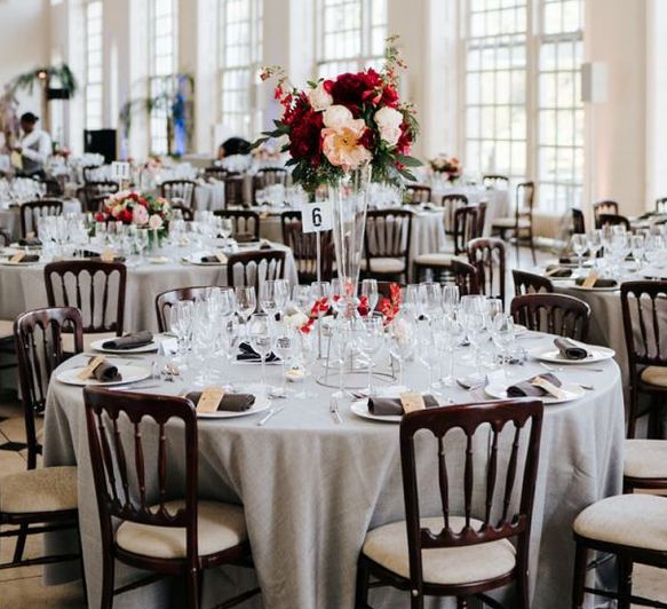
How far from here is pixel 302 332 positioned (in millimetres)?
4081

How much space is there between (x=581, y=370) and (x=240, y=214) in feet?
19.1

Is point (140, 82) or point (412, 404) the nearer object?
point (412, 404)

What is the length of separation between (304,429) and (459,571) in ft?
1.86

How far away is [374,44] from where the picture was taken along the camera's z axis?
16.5 metres

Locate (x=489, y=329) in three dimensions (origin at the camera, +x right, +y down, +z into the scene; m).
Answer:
(0.51, 0.08, 4.04)

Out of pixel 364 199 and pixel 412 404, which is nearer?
pixel 412 404

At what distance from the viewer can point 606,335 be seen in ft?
19.6

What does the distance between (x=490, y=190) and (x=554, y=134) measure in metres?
1.45

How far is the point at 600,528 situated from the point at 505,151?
11.7m

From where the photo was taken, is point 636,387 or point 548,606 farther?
point 636,387

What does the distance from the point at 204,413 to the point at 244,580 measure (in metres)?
0.54

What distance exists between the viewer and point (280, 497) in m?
3.36

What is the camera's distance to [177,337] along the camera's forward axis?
13.4 ft

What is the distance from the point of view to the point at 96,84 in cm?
2584

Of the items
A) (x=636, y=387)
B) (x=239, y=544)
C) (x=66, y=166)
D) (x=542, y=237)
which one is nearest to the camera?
(x=239, y=544)

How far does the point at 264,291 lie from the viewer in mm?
4522

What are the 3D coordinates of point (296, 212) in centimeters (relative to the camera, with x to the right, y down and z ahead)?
(-30, -76, 1024)

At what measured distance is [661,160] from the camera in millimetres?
11749

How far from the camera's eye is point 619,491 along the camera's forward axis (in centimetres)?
386

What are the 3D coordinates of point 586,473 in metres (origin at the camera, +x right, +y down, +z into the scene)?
(0.74, 0.49, 3.62)

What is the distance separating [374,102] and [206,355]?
106 cm

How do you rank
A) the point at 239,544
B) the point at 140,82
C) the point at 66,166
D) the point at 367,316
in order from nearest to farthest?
the point at 239,544, the point at 367,316, the point at 66,166, the point at 140,82
